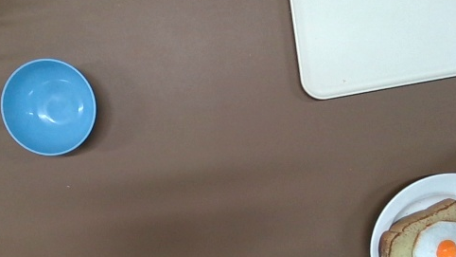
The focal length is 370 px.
Question: Would a 25 cm slot accommodate the blue bowl at pixel (48, 100) widthwise? True or false?
Answer: True

Question: Could you estimate how far the bread at pixel (396, 242) is from the camera, in centimeters? No need to be exact. Reply in plain English.
Answer: From where the picture was taken, the bread at pixel (396, 242) is about 52 cm away.

